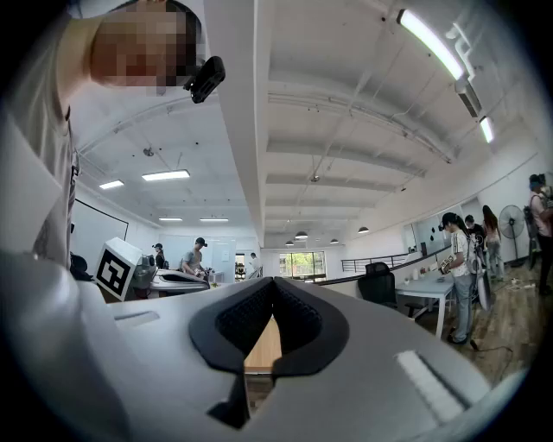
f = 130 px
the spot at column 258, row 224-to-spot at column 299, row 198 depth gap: 1.8 m.
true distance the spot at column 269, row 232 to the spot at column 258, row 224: 3.2 m.
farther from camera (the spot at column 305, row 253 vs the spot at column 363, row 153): The spot at column 305, row 253.
